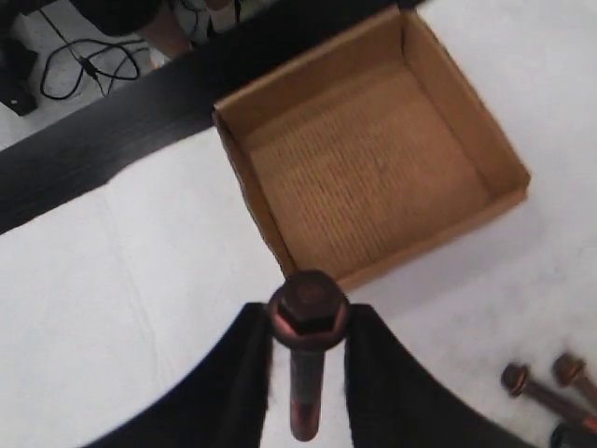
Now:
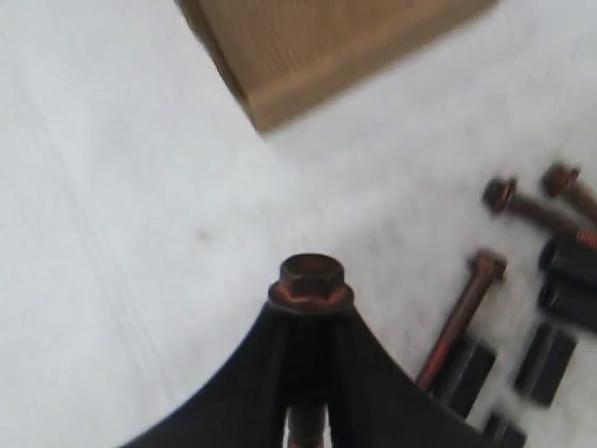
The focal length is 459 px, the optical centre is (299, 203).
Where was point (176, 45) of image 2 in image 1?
[250, 262]
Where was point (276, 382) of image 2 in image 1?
on the gripper
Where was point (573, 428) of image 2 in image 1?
out of view
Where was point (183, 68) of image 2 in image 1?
[253, 280]
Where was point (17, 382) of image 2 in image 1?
out of view
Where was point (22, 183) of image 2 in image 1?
[121, 355]
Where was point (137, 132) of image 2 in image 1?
[213, 325]
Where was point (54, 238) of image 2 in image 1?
[138, 404]
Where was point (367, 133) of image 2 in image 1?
hidden
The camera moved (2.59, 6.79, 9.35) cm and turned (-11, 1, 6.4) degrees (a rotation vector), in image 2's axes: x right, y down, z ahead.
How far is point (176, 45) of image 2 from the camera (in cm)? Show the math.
Same point in image 1: (250, 262)
Lens distortion: small
With the camera's turn undone = (250, 262) rotated by (11, -1, -6.4) degrees = (244, 179)
Disparity in y = 179 - 45 = 134 px
Pixels from centre = 179 - 203 = -24 px
Depth = (focal length * move down - pixels from centre * move ahead) / disparity = (459 * 6.79 - (-24) * 9.35) / 134 = (3116.61 - (-224.4)) / 134 = 3341.01 / 134 = 24.9 cm
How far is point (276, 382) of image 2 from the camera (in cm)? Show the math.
Same point in image 1: it moves with the camera, so can't triangulate
Estimated depth: about 8.0 cm
